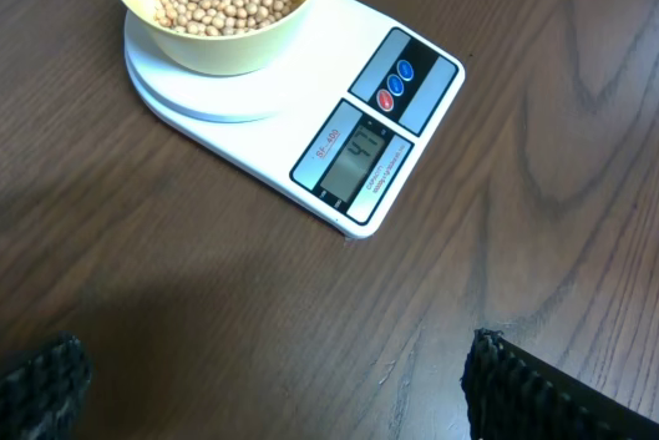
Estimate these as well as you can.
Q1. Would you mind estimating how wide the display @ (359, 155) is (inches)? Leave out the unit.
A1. 0.8

